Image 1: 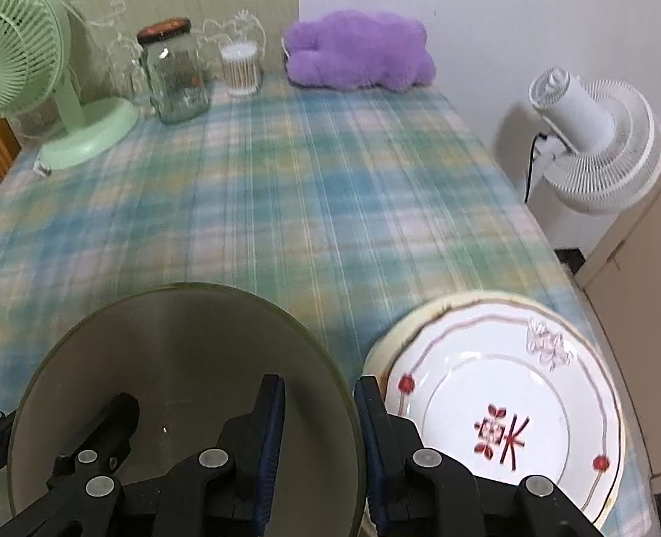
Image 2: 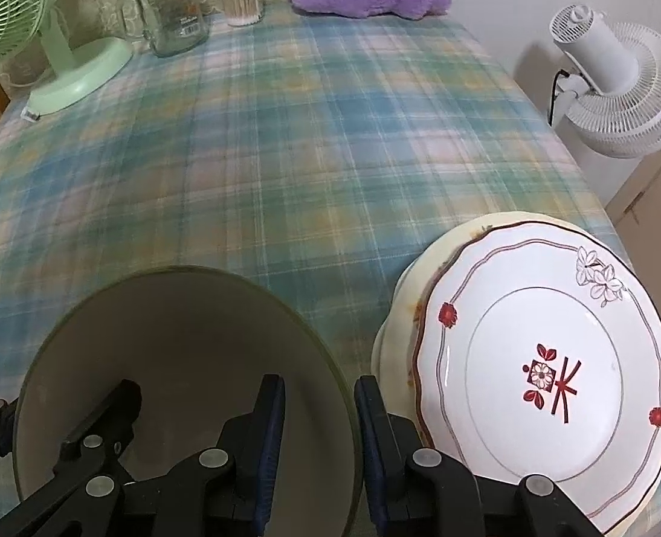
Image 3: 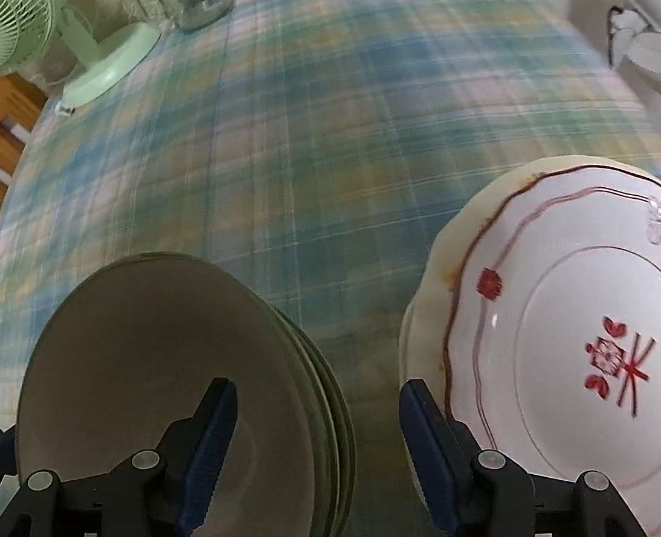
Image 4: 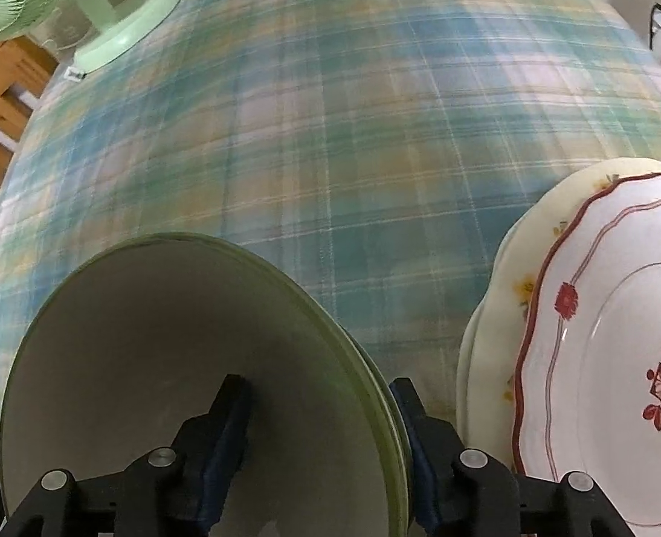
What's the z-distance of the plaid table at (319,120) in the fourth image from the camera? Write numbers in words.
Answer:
nine inches
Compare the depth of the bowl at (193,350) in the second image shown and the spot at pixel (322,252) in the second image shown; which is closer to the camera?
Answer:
the bowl at (193,350) in the second image shown
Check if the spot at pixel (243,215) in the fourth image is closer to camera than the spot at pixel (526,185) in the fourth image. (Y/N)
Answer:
N
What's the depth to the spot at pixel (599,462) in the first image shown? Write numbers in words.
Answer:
seven inches
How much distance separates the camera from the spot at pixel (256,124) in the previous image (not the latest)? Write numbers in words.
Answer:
eleven inches
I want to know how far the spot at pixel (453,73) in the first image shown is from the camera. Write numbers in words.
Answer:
twenty-four inches
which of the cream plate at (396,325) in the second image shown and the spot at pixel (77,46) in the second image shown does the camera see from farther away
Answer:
the spot at pixel (77,46) in the second image shown
